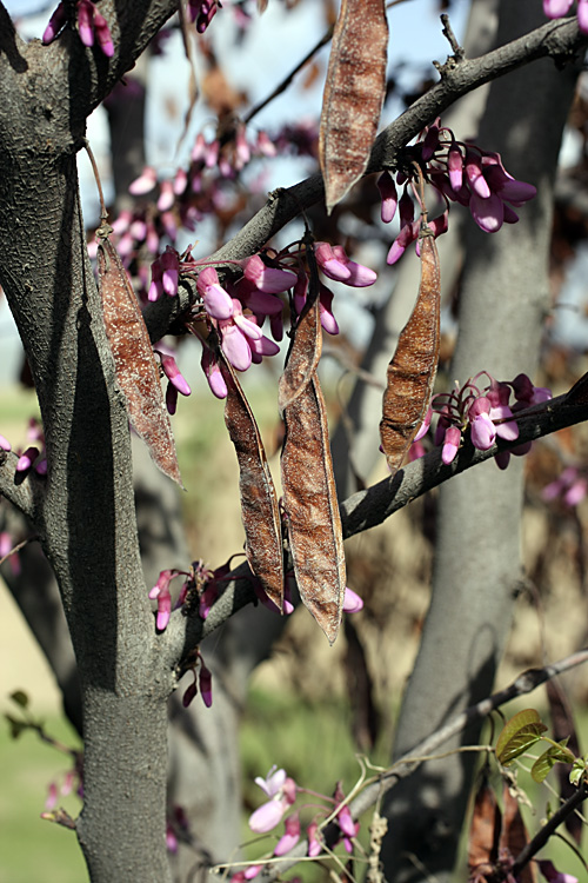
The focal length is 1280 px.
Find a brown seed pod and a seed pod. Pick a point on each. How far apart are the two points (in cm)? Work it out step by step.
Brown seed pod: at (254, 490), depth ≈ 39.4 cm
Seed pod: at (135, 359), depth ≈ 38.3 cm
Difference across the image ≈ 5.3 cm
Depth difference = 39.4 − 38.3 = 1.1 cm
Total distance = √(difference across the image² + depth difference²) = √(5.3² + 1.1²) = 5.4 cm
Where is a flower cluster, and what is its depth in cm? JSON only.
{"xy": [249, 304], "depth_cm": 39.5}
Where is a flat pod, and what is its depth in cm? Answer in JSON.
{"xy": [314, 509], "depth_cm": 39.2}
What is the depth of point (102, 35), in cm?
35.8
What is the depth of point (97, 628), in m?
0.431
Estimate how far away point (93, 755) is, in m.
0.450
